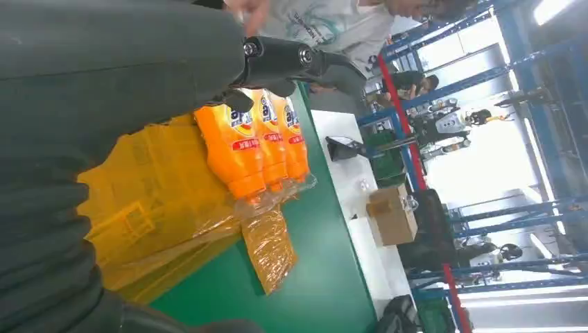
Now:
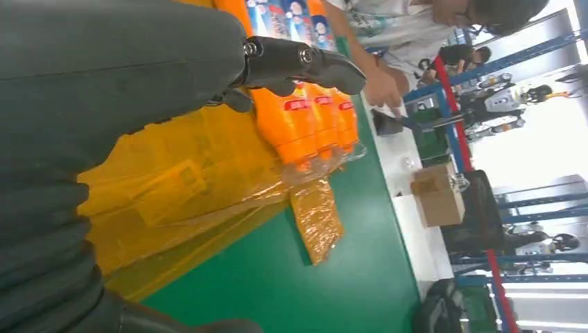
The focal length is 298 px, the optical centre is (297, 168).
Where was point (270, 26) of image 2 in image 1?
hidden
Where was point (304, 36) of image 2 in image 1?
hidden
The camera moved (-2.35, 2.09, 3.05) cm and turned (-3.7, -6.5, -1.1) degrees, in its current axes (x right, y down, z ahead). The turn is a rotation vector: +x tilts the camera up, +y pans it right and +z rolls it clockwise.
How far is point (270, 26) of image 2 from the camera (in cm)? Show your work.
Match in image 1: hidden, so can't triangulate
Depth ≈ 40.4 cm
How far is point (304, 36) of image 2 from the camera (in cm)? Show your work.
Match in image 1: hidden, so can't triangulate
Depth ≈ 44.6 cm
